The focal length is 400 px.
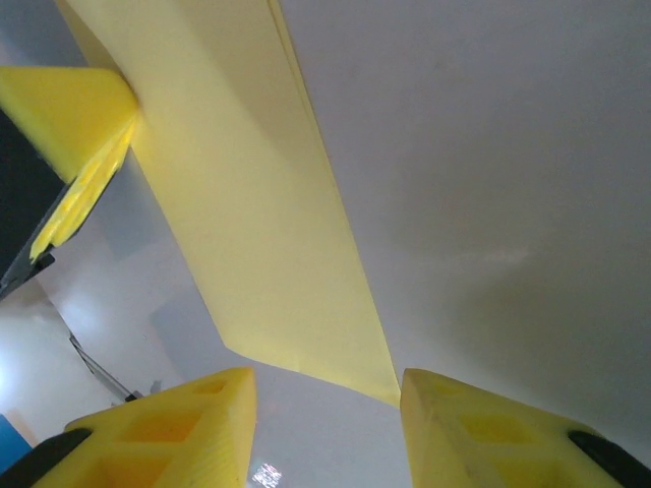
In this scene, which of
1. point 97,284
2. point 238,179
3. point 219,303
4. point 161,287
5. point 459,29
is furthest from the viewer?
point 97,284

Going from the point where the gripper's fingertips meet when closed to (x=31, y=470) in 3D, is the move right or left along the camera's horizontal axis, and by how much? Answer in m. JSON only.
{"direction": "left", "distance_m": 0.041}

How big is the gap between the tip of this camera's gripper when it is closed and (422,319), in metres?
0.028

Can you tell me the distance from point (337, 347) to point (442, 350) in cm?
4.2

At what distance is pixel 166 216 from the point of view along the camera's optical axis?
169mm

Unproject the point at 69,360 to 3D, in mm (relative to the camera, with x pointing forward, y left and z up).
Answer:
(658, 422, -194)

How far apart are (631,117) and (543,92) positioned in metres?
0.012

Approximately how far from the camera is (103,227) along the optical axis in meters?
0.235

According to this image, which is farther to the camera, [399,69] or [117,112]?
[117,112]

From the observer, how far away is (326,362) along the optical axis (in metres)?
0.143

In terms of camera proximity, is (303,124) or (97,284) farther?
(97,284)

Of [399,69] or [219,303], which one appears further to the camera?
[219,303]

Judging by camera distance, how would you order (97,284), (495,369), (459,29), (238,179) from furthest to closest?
(97,284) → (238,179) → (495,369) → (459,29)

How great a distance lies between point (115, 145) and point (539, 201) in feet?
0.426

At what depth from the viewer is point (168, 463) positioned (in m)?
0.057

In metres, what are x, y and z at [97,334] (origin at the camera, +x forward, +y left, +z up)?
(0.457, 0.261, -0.105)

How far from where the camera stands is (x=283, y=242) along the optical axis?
0.405 ft

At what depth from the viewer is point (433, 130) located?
0.074m

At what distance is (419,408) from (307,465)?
6.25 inches

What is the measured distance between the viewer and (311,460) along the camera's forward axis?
0.663 feet

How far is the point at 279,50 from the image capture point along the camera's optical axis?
3.44 inches

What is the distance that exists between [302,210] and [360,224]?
0.019 m

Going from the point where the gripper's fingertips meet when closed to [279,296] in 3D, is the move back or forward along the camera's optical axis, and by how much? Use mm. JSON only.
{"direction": "forward", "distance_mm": 48}

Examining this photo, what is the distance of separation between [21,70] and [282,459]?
22.2 centimetres

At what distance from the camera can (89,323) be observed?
0.457 m

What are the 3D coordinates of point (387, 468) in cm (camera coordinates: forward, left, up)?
(15.3, -2.4, -8.6)

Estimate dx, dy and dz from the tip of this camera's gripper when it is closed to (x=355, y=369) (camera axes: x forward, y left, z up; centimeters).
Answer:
(3.9, -0.9, -0.8)
